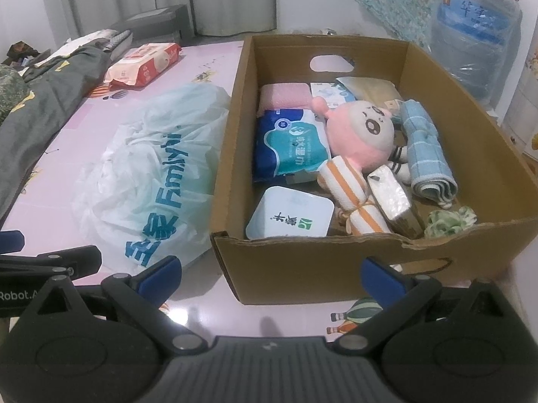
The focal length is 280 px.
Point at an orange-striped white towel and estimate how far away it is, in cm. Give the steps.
Pixel: (338, 178)
Endpoints: (332, 194), (357, 170)
Size in the image = √((357 − 332)² + (194 − 170)²) = 35 px
True size ≈ 4.0 cm
Distance from the camera = focal length × true size / size in the image = 280 × 4.0 / 35 = 32.0 cm
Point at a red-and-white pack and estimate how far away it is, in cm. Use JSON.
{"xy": [145, 62], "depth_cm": 57.6}
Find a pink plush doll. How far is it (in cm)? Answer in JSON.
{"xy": [359, 130], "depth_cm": 32.3}
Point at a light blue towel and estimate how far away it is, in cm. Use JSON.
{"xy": [433, 181], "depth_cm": 30.2}
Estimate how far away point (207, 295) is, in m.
0.29
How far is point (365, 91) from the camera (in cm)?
45.6
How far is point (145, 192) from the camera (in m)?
0.27
